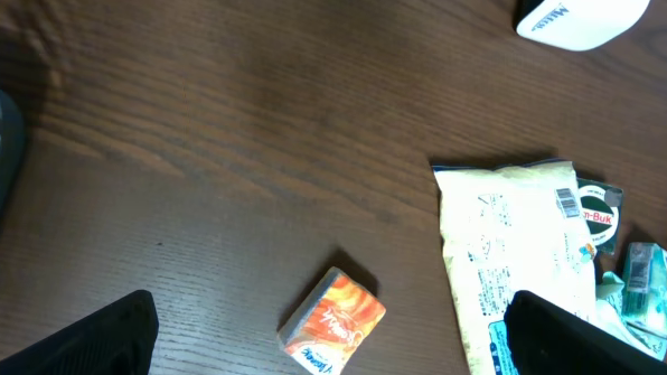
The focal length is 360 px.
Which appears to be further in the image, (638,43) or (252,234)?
(638,43)

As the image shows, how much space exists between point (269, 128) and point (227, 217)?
0.261 feet

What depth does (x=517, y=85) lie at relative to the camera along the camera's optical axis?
343 mm

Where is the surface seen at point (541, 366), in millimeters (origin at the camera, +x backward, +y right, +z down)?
(-79, 45, 39)

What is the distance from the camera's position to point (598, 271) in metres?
0.362

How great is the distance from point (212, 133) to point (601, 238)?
1.174 ft

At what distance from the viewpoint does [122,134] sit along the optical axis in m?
0.273

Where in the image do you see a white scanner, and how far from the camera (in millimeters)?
[582,9], 297 millimeters

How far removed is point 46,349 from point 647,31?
0.522 metres

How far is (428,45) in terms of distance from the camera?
12.75 inches

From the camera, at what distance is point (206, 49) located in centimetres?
28.5

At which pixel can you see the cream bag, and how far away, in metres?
(515,240), 0.298 metres

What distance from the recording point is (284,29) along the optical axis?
29.8 centimetres

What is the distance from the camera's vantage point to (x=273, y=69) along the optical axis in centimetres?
29.6

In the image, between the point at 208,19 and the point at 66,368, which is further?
the point at 208,19

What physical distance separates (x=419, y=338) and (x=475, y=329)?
5.0 centimetres

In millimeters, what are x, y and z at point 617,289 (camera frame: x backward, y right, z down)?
(-328, 255, 92)

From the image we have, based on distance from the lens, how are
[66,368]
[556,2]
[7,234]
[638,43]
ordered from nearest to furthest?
[66,368], [7,234], [556,2], [638,43]

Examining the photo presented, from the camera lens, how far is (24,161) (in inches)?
10.20

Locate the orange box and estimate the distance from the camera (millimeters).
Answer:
(331, 325), 276 millimeters
